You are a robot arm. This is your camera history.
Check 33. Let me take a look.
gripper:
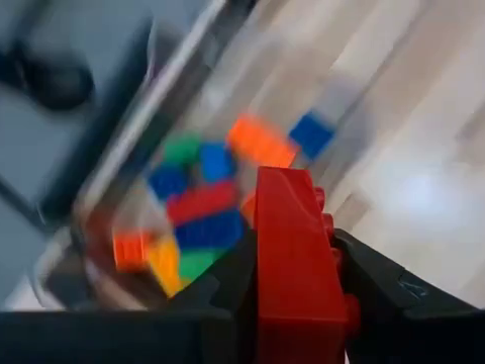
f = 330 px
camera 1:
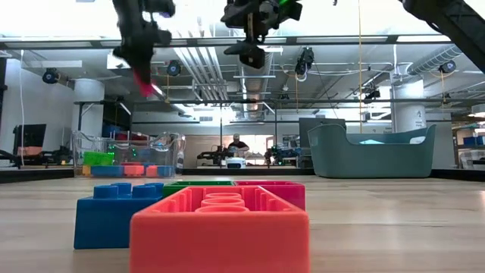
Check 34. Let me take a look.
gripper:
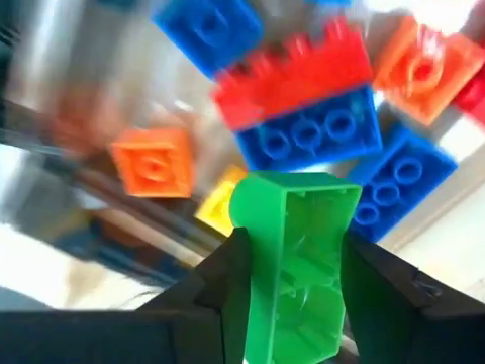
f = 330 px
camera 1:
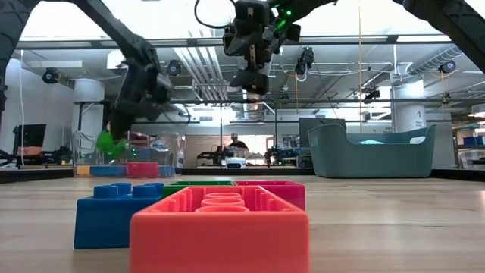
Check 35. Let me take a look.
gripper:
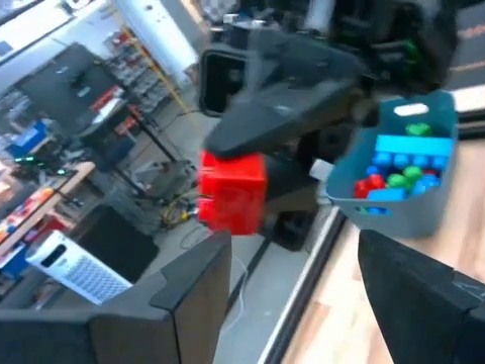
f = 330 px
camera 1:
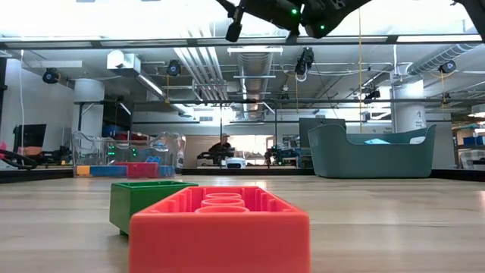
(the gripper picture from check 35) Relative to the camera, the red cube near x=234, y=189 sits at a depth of 12 cm.
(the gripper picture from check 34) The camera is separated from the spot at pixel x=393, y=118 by 16 cm.
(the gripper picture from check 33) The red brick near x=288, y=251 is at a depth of 8 cm.
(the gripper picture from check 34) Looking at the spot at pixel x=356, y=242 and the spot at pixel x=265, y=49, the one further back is the spot at pixel x=265, y=49.
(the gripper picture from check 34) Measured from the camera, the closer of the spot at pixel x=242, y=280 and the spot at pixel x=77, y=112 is the spot at pixel x=242, y=280.
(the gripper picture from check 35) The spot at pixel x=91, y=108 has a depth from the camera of 307 cm.
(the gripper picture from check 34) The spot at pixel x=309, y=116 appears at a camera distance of 15 cm.
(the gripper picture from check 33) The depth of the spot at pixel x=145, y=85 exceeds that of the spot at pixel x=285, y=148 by 6 cm.
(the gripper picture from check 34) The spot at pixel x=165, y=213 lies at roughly 20 cm from the camera.
